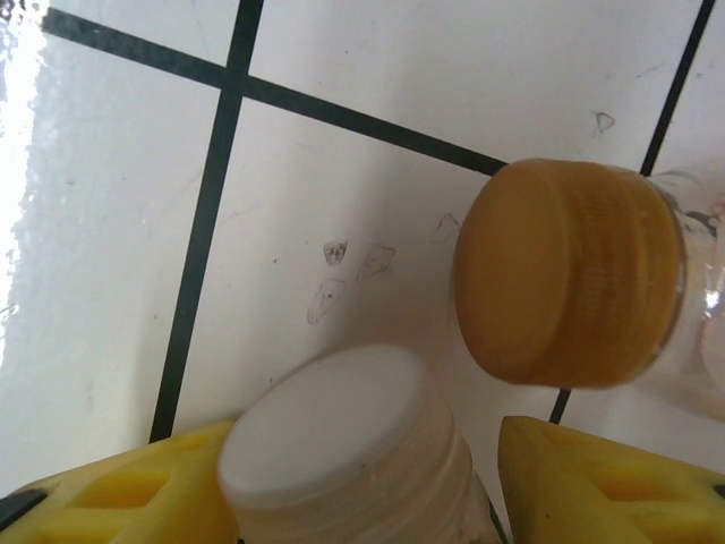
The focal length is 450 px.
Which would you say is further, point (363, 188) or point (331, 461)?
point (363, 188)

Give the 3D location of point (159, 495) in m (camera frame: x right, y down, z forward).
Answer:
(-0.029, 0.031, 0.063)

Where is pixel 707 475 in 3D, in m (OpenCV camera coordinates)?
(0.050, 0.029, 0.065)

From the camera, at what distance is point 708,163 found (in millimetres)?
117

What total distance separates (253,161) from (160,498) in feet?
0.191

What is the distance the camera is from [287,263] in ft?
0.300

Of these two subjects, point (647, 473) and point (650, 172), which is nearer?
point (647, 473)

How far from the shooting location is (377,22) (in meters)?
0.085

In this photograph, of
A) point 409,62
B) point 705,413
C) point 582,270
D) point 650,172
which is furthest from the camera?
point 705,413

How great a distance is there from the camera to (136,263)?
8.3 cm

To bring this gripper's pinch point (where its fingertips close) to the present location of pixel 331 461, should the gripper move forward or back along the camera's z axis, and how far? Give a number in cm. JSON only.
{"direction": "back", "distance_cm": 2.2}

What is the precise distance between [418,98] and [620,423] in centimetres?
11.1

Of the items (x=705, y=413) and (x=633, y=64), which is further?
(x=705, y=413)

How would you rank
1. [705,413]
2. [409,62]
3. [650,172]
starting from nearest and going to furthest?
[409,62] → [650,172] → [705,413]

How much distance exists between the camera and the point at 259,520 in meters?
0.070

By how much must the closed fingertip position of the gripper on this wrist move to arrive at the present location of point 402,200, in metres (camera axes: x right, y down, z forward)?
(0.007, -0.051, 0.002)

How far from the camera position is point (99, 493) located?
0.220 ft

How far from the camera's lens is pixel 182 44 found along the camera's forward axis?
7.7 cm

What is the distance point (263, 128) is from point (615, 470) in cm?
8.4

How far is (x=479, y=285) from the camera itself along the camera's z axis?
85mm

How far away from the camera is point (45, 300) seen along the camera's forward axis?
3.18 inches

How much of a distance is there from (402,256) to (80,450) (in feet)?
0.252

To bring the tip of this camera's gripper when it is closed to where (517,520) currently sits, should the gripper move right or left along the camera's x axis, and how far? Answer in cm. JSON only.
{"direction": "right", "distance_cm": 2.7}

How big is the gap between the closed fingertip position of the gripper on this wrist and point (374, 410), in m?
0.018

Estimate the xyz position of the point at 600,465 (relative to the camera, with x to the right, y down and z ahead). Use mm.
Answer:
(38, 30, 70)

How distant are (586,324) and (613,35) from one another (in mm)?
75

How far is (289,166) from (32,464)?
0.253 feet
